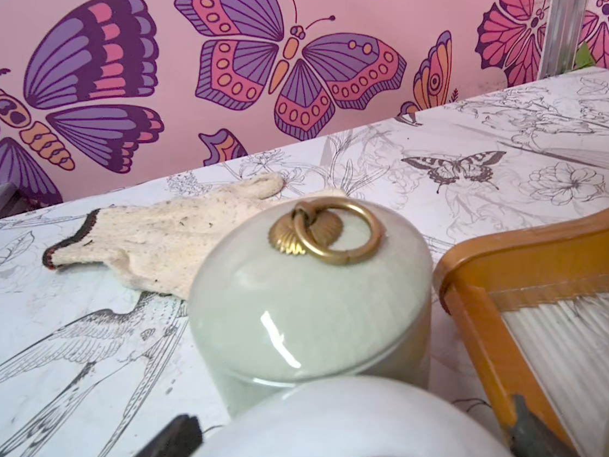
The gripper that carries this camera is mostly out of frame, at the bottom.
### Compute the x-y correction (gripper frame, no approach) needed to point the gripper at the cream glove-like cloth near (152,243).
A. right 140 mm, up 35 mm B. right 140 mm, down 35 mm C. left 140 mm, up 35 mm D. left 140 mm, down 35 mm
D.

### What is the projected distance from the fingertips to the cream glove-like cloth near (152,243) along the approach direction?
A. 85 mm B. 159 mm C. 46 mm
B.

